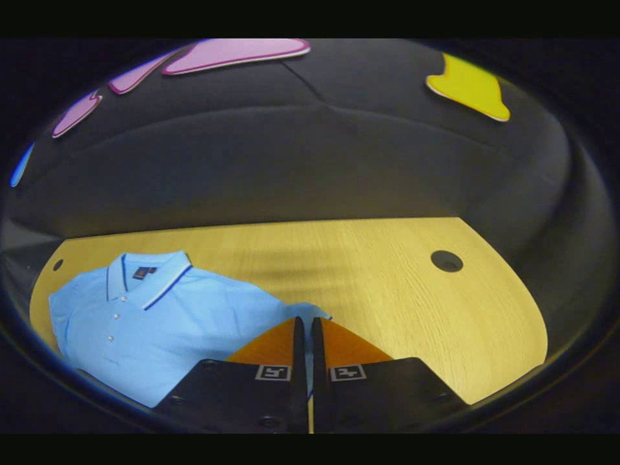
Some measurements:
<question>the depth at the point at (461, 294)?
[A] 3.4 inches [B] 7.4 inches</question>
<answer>[B]</answer>
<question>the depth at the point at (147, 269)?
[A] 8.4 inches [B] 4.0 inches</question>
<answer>[A]</answer>
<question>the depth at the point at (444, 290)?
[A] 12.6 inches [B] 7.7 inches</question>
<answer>[B]</answer>
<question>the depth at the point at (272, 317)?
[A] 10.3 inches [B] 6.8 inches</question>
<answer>[B]</answer>
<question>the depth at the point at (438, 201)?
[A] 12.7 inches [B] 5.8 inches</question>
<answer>[A]</answer>
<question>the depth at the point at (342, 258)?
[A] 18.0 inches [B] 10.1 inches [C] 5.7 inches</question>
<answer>[B]</answer>
